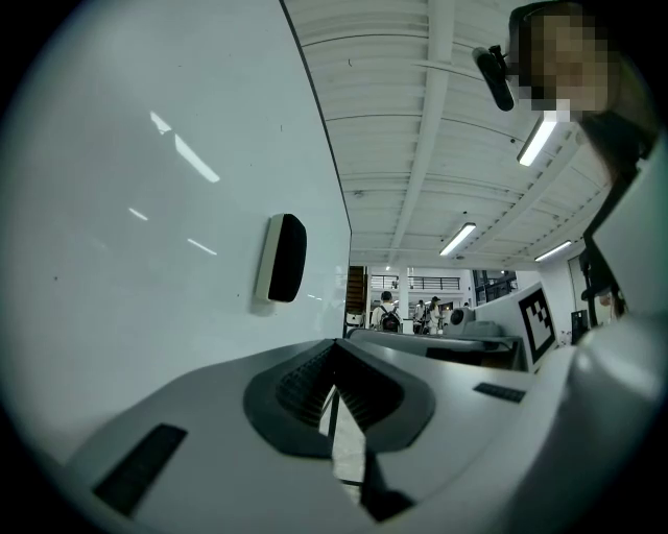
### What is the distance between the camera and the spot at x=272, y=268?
0.182 m.

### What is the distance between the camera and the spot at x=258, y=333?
0.180 m.

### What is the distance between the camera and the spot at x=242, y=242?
0.156 m.

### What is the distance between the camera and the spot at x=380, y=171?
1.773 m.

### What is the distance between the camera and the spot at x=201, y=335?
0.106 m.

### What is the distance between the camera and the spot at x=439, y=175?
1.631 m.

